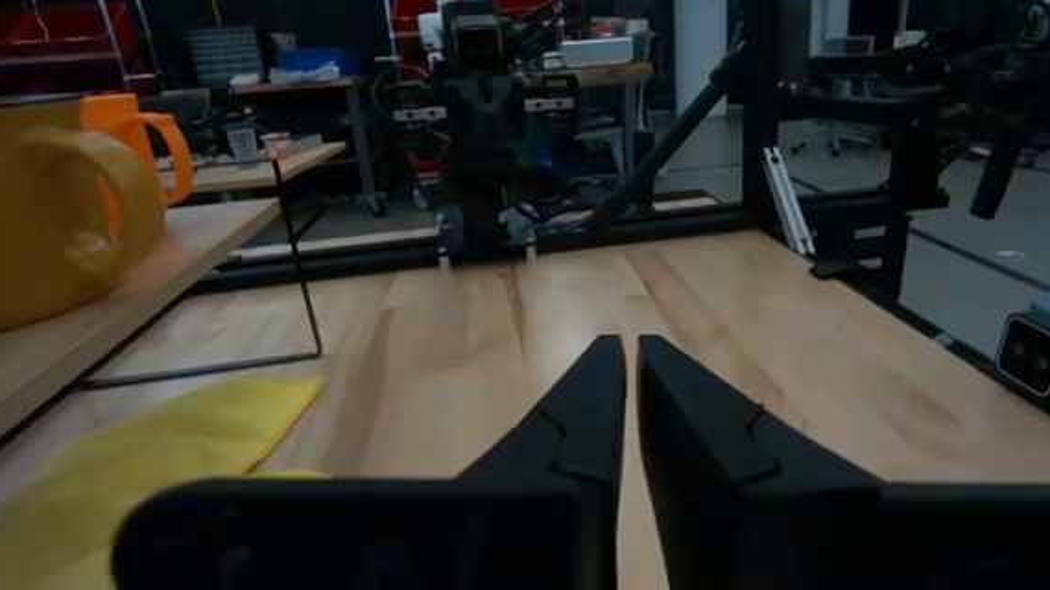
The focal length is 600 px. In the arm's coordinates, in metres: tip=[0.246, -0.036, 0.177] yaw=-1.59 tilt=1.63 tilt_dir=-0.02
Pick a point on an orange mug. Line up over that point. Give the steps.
Orange mug: at (111, 117)
Where the gripper would land: below the picture
Gap right in the picture ≈ -0.311 m
Gap up in the picture ≈ 0.285 m
Picture right, in the arm's axes = (cos(yaw), sin(yaw)) = (cos(-1.59), sin(-1.59)) = (-0.019, -1.000)
Picture up, in the arm's axes = (-sin(yaw), cos(yaw)) = (1.000, -0.019)
Move = gap right × picture right + gap up × picture up = -0.311 × (-0.019, -1.000) + 0.285 × (1.000, -0.019) = (0.291, 0.306) m
Goal = tip + move = (0.246, -0.036) + (0.291, 0.306) = (0.537, 0.270) m
Distance to move = √(0.291² + 0.306²) = 0.422 m
Already lined up (within 0.02 m)? 0.422 ≥ 0.02, so no
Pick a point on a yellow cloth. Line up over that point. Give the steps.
Yellow cloth: at (205, 436)
Where the gripper would land: below the picture
Gap right in the picture ≈ -0.293 m
Gap up in the picture ≈ 0.267 m
Picture right, in the arm's axes = (cos(yaw), sin(yaw)) = (cos(-1.59), sin(-1.59)) = (-0.019, -1.000)
Picture up, in the arm's axes = (-sin(yaw), cos(yaw)) = (1.000, -0.019)
Move = gap right × picture right + gap up × picture up = -0.293 × (-0.019, -1.000) + 0.267 × (1.000, -0.019) = (0.273, 0.288) m
Goal = tip + move = (0.246, -0.036) + (0.273, 0.288) = (0.519, 0.252) m
Distance to move = √(0.273² + 0.288²) = 0.397 m
Already lined up (within 0.02 m)? 0.397 ≥ 0.02, so no
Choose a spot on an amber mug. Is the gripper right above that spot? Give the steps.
Amber mug: at (61, 257)
Where the gripper would land: below the picture
Gap right in the picture ≈ -0.255 m
Gap up in the picture ≈ 0.162 m
Picture right, in the arm's axes = (cos(yaw), sin(yaw)) = (cos(-1.59), sin(-1.59)) = (-0.019, -1.000)
Picture up, in the arm's axes = (-sin(yaw), cos(yaw)) = (1.000, -0.019)
Move = gap right × picture right + gap up × picture up = -0.255 × (-0.019, -1.000) + 0.162 × (1.000, -0.019) = (0.167, 0.252) m
Goal = tip + move = (0.246, -0.036) + (0.167, 0.252) = (0.413, 0.216) m
Distance to move = √(0.167² + 0.252²) = 0.302 m
Lined up (within 0.02 m)? 0.302 ≥ 0.02, so no
